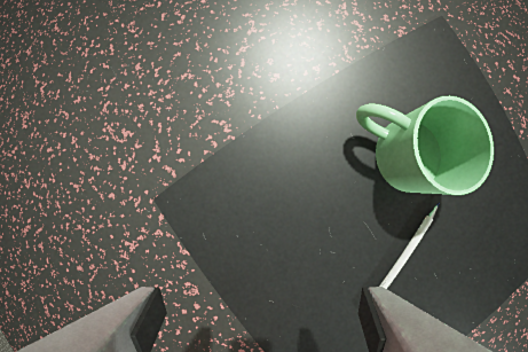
Question: Do we move right or left to line up with the pen at (409, 249)? Answer in a sentence.
Answer: With the gripper as reference, the pen at (409, 249) sits to the right.

Question: Do we move right or left to line up with the mug at (440, 142)? Answer in a sentence.
Answer: With the gripper as reference, the mug at (440, 142) sits to the right.

Question: Do we move right or left to line up with the spot at (298, 71)? Answer in a sentence.
Answer: With the gripper as reference, the spot at (298, 71) sits to the right.

Question: Do we move right or left to line up with the spot at (57, 272)? Answer in a sentence.
Answer: With the gripper as reference, the spot at (57, 272) sits to the left.

Question: Report the mug at (440, 142)'s offset above or below the gripper's aim line in the gripper's own frame. Answer in a sentence.
Answer: In the tool frame, the up-or-down offset from the tool line to the mug at (440, 142) is 3.6 cm up.

Question: Still short of the mug at (440, 142) after the jaws advance 28 cm straight ahead? Reply YES or NO.
Answer: NO

